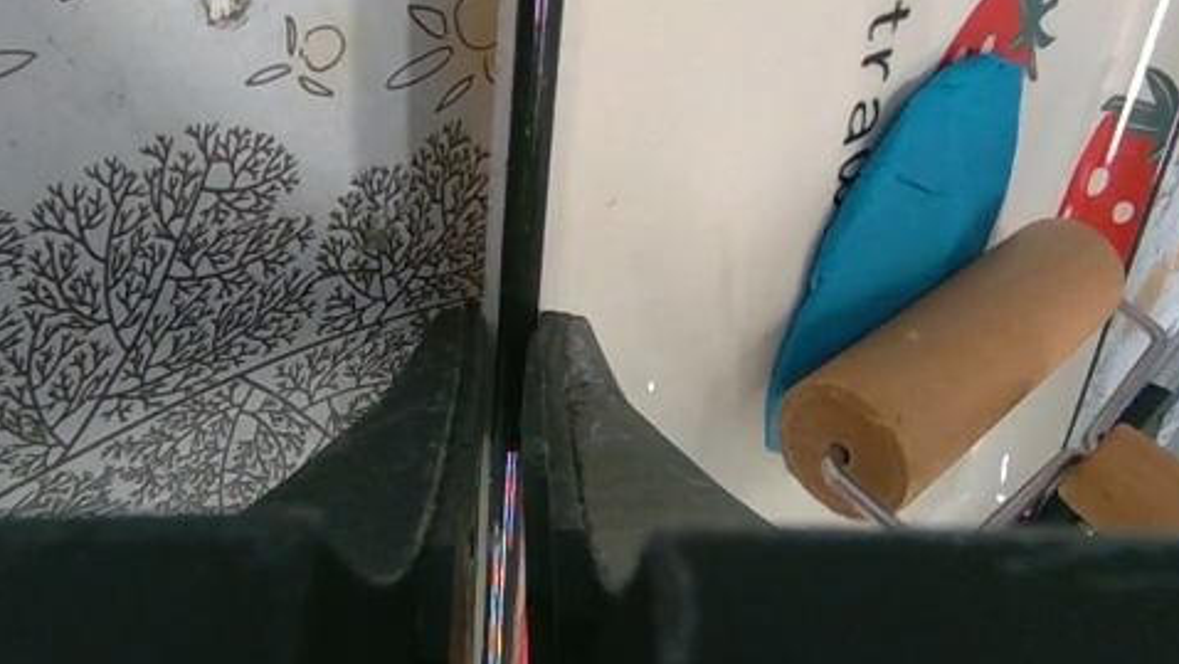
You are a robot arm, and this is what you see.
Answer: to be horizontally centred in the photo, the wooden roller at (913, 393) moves left.
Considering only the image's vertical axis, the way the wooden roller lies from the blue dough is down.
